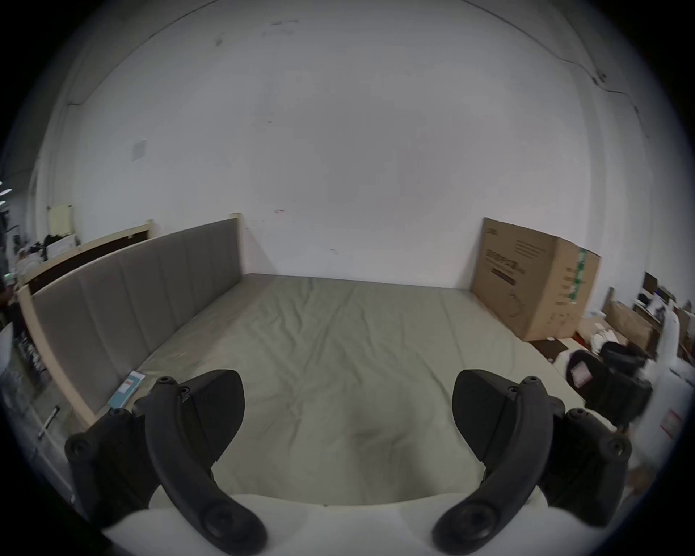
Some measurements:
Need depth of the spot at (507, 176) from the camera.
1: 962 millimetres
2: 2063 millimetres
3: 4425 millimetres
1
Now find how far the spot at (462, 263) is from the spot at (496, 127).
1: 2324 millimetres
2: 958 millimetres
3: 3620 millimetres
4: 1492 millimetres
2
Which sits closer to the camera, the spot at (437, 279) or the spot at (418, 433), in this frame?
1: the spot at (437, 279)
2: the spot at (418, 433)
2
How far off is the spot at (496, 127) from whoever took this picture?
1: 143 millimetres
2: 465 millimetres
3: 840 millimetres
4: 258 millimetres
3
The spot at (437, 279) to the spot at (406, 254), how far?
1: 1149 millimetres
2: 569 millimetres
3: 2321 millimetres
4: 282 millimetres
4
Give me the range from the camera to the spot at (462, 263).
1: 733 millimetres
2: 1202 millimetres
2
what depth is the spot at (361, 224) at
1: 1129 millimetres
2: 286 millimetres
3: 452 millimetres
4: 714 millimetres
1
